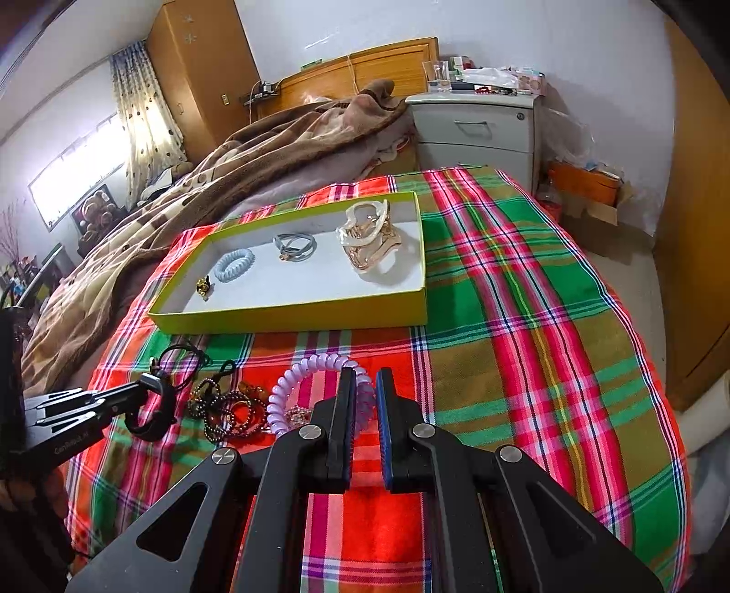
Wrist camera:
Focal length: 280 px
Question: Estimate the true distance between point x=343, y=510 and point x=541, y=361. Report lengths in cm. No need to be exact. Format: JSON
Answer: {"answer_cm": 14}

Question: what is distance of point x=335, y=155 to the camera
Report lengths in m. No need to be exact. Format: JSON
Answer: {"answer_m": 0.64}

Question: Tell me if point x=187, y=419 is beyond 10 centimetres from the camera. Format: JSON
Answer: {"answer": true}

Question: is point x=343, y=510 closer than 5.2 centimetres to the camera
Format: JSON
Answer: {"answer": false}

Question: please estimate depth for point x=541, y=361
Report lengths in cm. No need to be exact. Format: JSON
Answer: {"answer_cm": 15}

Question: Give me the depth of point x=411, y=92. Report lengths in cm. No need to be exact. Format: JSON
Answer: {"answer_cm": 97}

